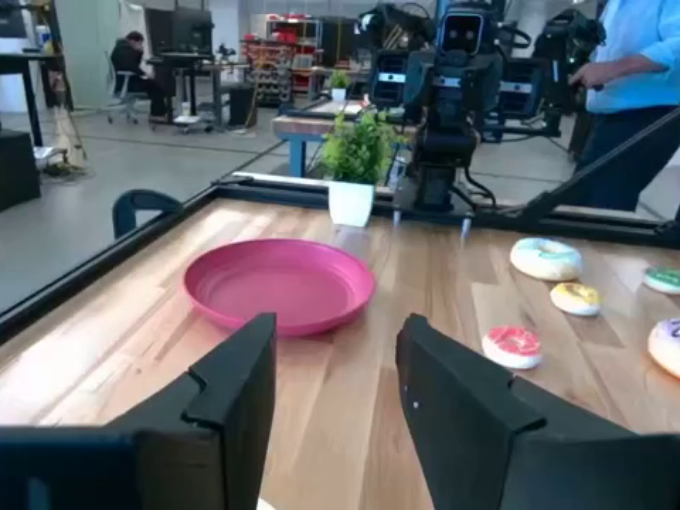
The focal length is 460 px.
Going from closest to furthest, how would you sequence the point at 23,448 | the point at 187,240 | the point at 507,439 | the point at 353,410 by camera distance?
1. the point at 23,448
2. the point at 507,439
3. the point at 353,410
4. the point at 187,240

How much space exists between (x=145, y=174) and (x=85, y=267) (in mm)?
4231

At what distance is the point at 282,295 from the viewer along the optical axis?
0.49 meters

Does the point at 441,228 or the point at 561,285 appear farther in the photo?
the point at 441,228

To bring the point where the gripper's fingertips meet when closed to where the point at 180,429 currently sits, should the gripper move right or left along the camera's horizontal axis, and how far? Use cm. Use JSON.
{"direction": "left", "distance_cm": 2.1}

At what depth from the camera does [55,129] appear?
4353 millimetres

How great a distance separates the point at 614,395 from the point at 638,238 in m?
0.43

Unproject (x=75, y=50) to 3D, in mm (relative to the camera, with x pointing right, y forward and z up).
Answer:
(-2711, 4489, 2104)

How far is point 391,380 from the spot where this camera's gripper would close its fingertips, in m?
0.28

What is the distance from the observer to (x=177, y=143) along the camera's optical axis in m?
5.27

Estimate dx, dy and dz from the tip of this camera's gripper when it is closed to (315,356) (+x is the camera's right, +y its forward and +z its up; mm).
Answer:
(-24, 289, -68)

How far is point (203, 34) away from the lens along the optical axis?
15.910 feet

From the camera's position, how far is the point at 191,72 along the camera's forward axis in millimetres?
4916

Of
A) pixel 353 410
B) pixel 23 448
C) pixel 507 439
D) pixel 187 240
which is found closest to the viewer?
pixel 23 448

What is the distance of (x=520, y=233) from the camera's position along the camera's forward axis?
73.8 cm

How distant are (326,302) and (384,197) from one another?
366 mm

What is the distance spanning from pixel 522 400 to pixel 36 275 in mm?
2867

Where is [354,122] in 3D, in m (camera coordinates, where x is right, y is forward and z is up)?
(0.021, 0.701, 0.201)

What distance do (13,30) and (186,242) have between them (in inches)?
180.54

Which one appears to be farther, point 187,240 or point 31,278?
point 31,278

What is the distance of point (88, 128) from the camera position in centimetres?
523.2

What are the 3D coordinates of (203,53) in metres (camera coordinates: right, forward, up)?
(-1.495, 4.898, 2.202)

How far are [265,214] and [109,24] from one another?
5.08 metres

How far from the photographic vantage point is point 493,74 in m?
0.52

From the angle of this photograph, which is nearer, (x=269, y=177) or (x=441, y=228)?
(x=441, y=228)

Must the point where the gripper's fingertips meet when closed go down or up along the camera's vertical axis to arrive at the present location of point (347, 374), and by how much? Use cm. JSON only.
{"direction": "down", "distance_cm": 7.9}

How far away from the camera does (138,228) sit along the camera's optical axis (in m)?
0.60
